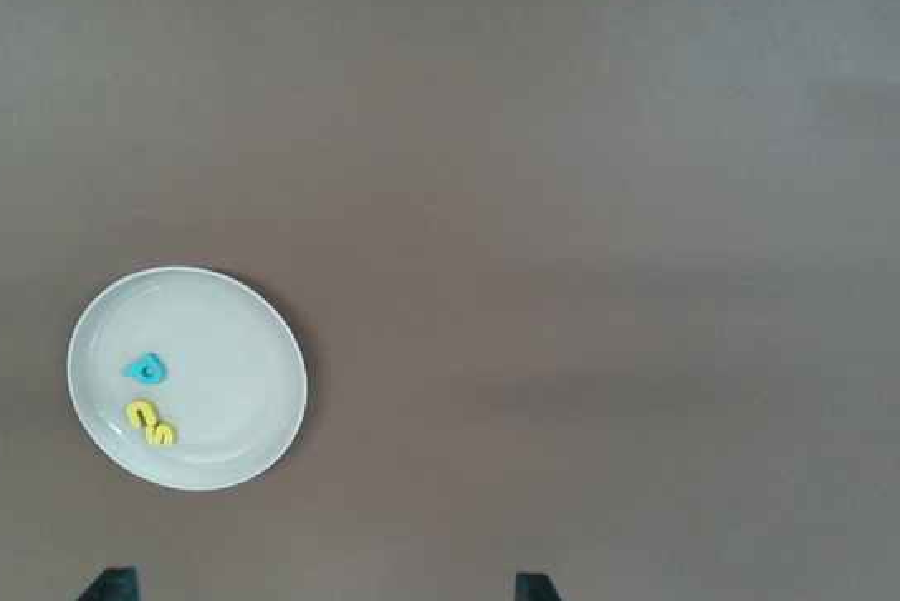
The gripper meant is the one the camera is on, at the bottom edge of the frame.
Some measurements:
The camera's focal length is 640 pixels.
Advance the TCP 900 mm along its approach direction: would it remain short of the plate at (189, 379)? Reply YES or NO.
NO

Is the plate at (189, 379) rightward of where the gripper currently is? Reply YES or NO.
NO

